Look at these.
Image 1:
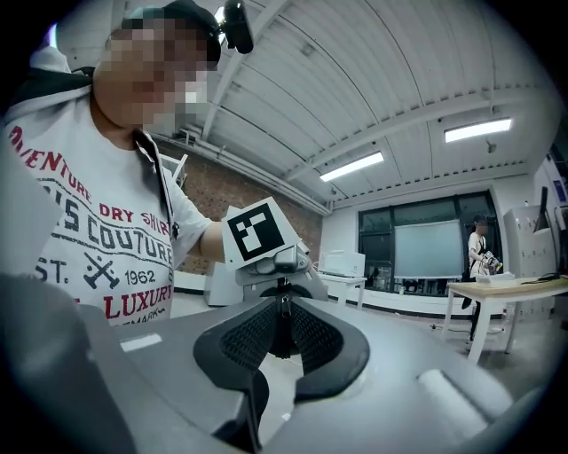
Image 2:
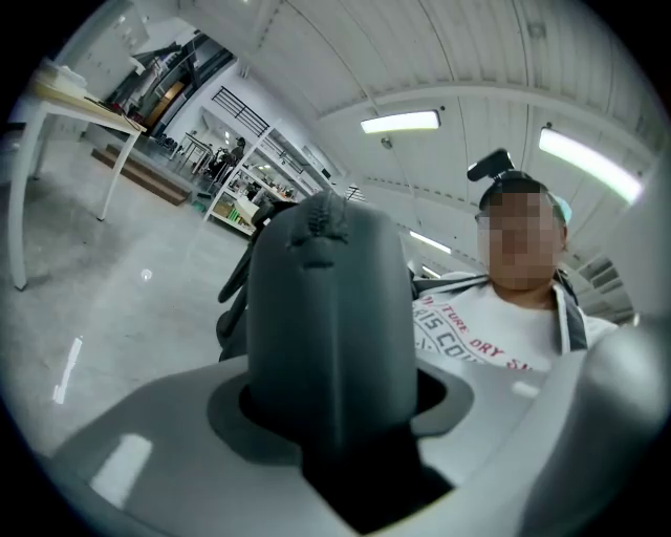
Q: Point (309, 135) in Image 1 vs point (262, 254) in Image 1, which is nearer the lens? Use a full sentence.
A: When point (309, 135) in Image 1 and point (262, 254) in Image 1 are compared by distance to the camera, the closer is point (262, 254) in Image 1.
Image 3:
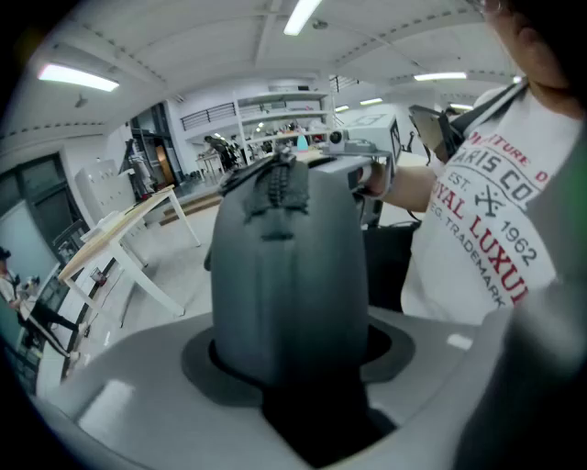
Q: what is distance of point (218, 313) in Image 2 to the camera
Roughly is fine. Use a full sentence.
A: The range from the camera to point (218, 313) in Image 2 is 1.0 metres.
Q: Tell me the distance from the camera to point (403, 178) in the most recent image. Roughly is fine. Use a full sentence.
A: The image puts point (403, 178) in the most recent image at a depth of 0.2 metres.
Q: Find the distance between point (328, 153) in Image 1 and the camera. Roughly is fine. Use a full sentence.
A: Point (328, 153) in Image 1 lies at roughly 2.4 metres from the camera.
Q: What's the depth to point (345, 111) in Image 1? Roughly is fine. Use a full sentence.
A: The distance between the lens and point (345, 111) in Image 1 is 1.6 metres.
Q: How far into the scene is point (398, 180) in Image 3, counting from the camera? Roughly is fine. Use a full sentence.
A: As far as I can tell, point (398, 180) in Image 3 is 0.2 metres from the camera.
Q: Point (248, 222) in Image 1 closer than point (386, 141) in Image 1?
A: yes
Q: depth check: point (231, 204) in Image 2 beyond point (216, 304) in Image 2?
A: yes
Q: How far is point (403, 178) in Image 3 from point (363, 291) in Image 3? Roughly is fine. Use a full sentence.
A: As the crow flies, point (403, 178) in Image 3 to point (363, 291) in Image 3 is 0.3 metres.
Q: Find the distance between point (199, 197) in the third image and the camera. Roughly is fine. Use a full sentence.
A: Relative to the camera, point (199, 197) in the third image sits at a depth of 2.2 metres.
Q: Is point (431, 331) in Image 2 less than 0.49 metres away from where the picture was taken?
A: yes
